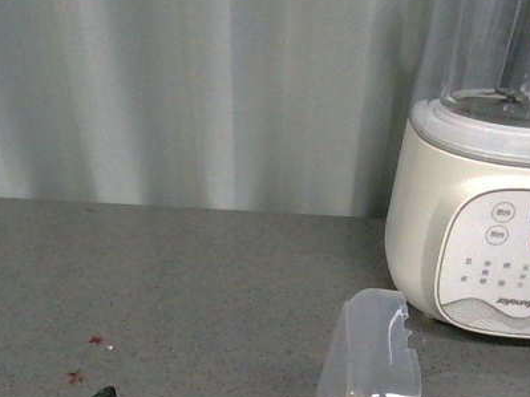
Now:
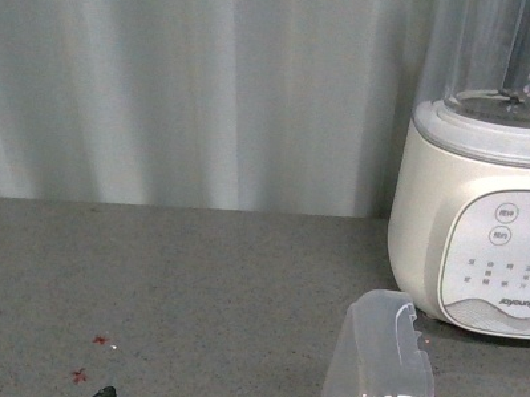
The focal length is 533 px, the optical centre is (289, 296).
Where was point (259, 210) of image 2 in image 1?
[256, 209]
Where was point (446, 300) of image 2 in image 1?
[444, 300]
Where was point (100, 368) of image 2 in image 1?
[96, 369]
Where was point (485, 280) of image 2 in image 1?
[482, 280]
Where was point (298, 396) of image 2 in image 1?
[294, 396]
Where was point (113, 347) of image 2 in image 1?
[109, 347]
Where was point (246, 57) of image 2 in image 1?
[242, 56]
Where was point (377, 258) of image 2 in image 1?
[375, 257]
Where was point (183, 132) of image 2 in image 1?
[180, 131]
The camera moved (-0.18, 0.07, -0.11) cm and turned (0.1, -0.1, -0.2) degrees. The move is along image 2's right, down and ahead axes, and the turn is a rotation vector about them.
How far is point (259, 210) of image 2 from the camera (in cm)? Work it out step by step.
Same point in image 1: (256, 209)
Lens distortion: small
Without the rotation = (256, 209) rotated by (-0.1, 0.1, 0.2) degrees = (257, 210)
Parallax in x = 257 − 259 = -2 px, too small to triangulate
Depth by eye ≈ 71.3 cm
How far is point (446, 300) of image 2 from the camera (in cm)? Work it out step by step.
Same point in image 1: (444, 300)
Lens distortion: small
Without the rotation = (444, 300) rotated by (-0.1, 0.1, 0.2) degrees = (445, 301)
Parallax in x = 445 − 446 = -1 px, too small to triangulate
Depth by eye ≈ 45.0 cm
